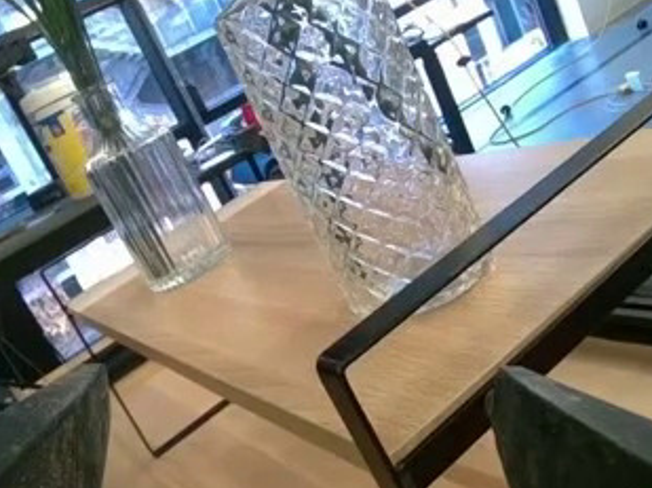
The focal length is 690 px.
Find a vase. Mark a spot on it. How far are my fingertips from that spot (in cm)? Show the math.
Where the fingertips would meet: pixel (311, 389), depth ≈ 10.9 cm
Vase: pixel (311, 39), depth ≈ 22.2 cm
Forward = object depth - fingertip depth = 22.2 - 10.9 = 11.3 cm
Right of the fingertips ≈ 1.1 cm
Down from the fingertips ≈ -9.5 cm
Total distance = sqrt(forward^2 + right^2 + down^2) = sqrt(11.3^2 + 1.1^2 + (-9.5)^2) = 14.8 cm
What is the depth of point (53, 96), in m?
1.296
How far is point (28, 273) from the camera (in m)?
1.273
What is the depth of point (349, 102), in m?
0.226
